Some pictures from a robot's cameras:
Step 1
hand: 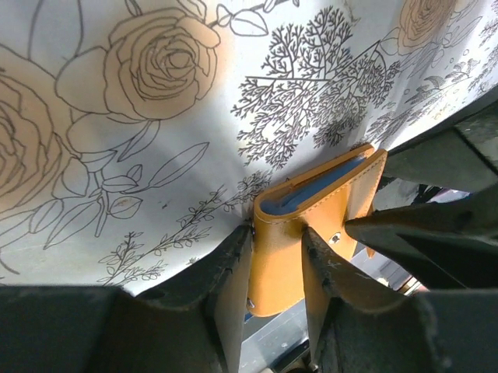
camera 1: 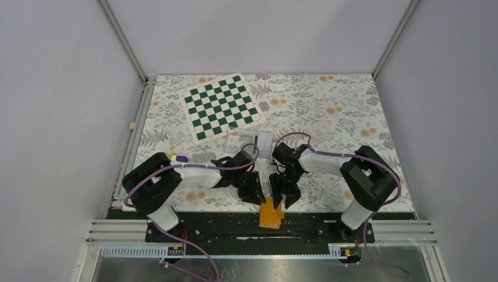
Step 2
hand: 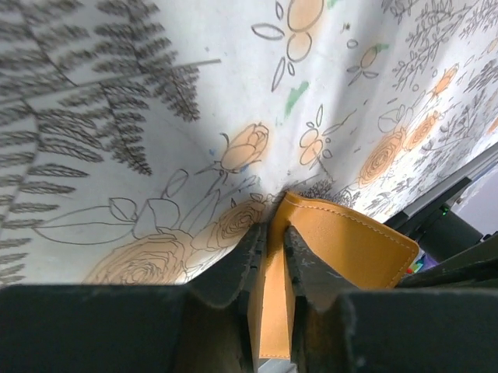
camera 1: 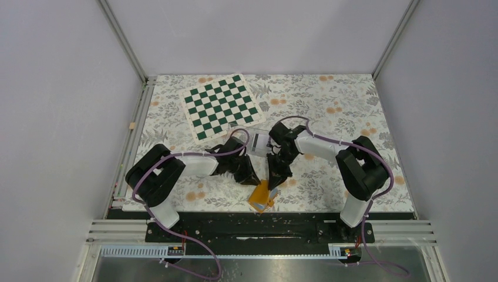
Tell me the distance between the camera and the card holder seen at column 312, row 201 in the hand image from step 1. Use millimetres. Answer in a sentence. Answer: Relative to the camera, the card holder seen at column 312, row 201 in the hand image from step 1 sits at a depth of 141mm.
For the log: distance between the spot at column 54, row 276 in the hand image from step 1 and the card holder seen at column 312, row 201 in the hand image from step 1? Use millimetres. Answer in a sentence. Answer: The Euclidean distance from the spot at column 54, row 276 in the hand image from step 1 to the card holder seen at column 312, row 201 in the hand image from step 1 measures 95mm.
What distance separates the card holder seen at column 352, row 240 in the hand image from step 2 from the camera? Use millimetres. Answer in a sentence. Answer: From where the picture was taken, the card holder seen at column 352, row 240 in the hand image from step 2 is about 153mm away.
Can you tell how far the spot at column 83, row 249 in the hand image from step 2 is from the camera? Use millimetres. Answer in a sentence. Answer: The spot at column 83, row 249 in the hand image from step 2 lies at roughly 95mm from the camera.
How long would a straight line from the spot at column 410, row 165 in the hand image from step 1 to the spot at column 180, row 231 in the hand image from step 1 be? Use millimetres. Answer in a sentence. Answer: The distance from the spot at column 410, row 165 in the hand image from step 1 to the spot at column 180, row 231 in the hand image from step 1 is 131mm.
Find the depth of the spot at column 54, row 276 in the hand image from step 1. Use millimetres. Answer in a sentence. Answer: From the lens, the spot at column 54, row 276 in the hand image from step 1 is about 99mm away.
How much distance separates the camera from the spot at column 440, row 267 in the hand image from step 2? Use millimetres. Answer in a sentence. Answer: From the lens, the spot at column 440, row 267 in the hand image from step 2 is about 146mm away.
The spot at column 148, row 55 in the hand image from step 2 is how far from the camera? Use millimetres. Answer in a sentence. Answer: The z-distance from the camera to the spot at column 148, row 55 in the hand image from step 2 is 71mm.
